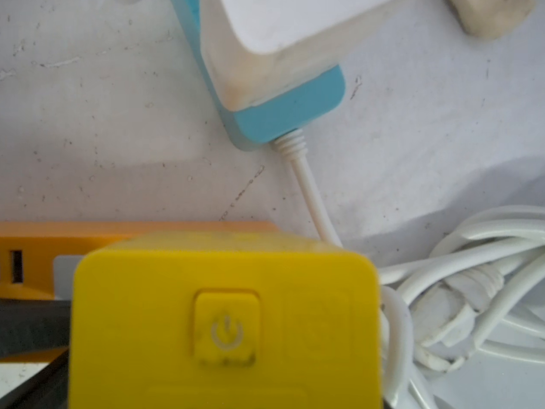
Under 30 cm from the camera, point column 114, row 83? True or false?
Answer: true
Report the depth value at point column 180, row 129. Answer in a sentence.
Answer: The distance between the lens and point column 180, row 129 is 14.1 cm.
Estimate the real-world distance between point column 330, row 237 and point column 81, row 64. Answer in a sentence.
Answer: Going straight from point column 330, row 237 to point column 81, row 64 covers 14.4 cm.
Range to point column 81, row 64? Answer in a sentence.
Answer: Seen from the camera, point column 81, row 64 lies at a depth of 12.6 cm.
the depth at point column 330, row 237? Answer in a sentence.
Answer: The estimated depth of point column 330, row 237 from the camera is 14.3 cm.
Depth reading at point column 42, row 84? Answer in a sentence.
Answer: The camera is separated from point column 42, row 84 by 12.2 cm.
